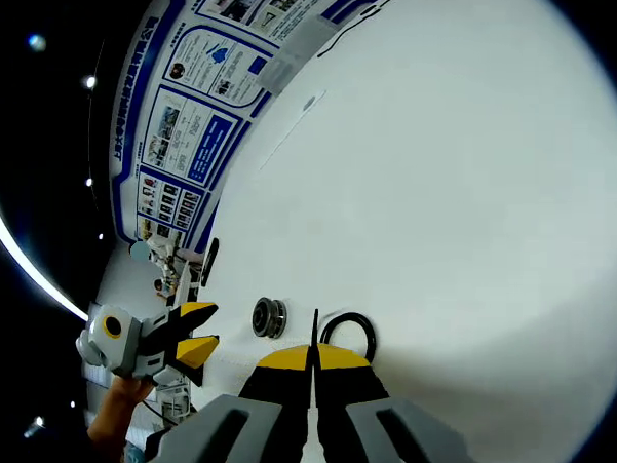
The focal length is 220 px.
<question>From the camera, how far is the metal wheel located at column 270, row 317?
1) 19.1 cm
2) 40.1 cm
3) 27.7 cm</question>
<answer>1</answer>
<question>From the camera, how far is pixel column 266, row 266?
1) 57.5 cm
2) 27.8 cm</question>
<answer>2</answer>
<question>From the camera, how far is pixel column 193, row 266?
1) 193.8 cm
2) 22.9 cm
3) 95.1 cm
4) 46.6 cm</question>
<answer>1</answer>
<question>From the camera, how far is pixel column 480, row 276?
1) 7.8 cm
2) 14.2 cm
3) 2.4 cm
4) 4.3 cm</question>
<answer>1</answer>
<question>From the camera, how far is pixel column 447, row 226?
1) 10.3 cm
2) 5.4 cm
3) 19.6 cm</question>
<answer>1</answer>
